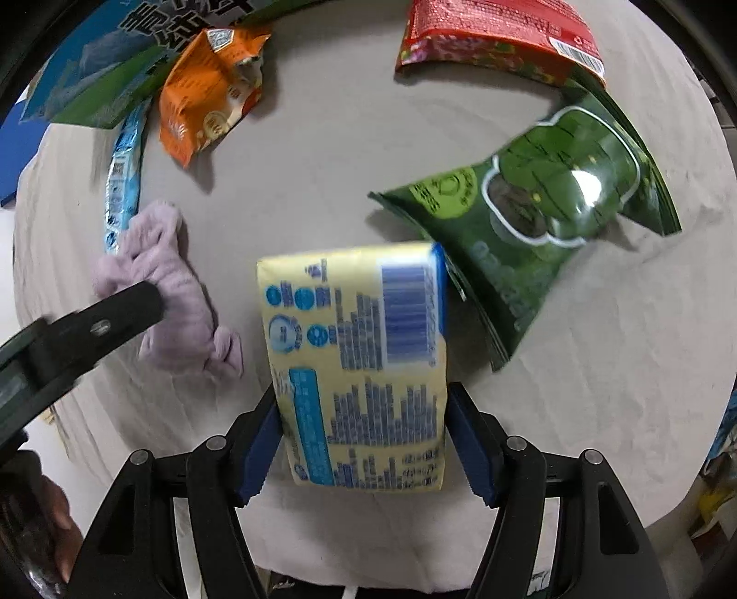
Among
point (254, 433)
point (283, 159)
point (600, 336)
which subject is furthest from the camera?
point (283, 159)

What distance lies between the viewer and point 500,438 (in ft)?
0.231

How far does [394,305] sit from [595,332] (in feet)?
0.374

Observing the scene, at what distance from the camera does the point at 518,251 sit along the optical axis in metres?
0.088

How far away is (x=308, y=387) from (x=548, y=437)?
5.12 inches

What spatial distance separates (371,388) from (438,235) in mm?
58

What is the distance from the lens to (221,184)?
0.151m

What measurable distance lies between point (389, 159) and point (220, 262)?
0.118 meters

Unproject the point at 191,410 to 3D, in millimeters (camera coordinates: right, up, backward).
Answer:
(-143, -82, -182)

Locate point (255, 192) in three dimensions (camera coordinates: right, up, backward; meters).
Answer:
(-0.068, 0.068, -0.148)

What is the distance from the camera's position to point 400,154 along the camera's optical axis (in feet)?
0.425

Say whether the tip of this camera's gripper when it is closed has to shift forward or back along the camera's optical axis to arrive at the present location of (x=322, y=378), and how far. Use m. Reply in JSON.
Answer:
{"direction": "back", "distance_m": 0.041}

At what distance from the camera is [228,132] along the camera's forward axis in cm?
14.5

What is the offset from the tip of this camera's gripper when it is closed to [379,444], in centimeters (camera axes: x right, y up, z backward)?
(0.2, -1.2, 3.8)

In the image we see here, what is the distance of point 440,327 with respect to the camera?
83mm

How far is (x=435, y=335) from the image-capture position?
0.083 meters

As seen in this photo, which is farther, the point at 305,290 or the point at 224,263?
the point at 224,263

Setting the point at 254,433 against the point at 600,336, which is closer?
the point at 254,433

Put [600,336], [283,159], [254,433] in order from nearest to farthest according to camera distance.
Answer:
[254,433] < [600,336] < [283,159]

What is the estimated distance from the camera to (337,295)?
0.083m

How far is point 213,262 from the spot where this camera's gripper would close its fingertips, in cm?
12.4

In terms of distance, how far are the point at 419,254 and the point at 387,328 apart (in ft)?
0.077

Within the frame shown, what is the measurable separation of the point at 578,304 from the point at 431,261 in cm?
9.2

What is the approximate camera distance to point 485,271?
0.301ft

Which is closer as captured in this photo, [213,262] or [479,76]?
[479,76]

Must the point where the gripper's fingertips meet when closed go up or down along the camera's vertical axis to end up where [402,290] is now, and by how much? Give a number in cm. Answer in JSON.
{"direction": "up", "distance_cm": 4.2}

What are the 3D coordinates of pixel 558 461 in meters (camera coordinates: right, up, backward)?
(0.057, -0.047, -0.062)
